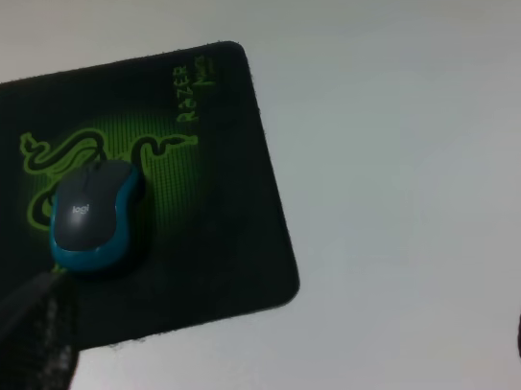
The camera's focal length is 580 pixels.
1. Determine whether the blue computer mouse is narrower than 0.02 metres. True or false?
false
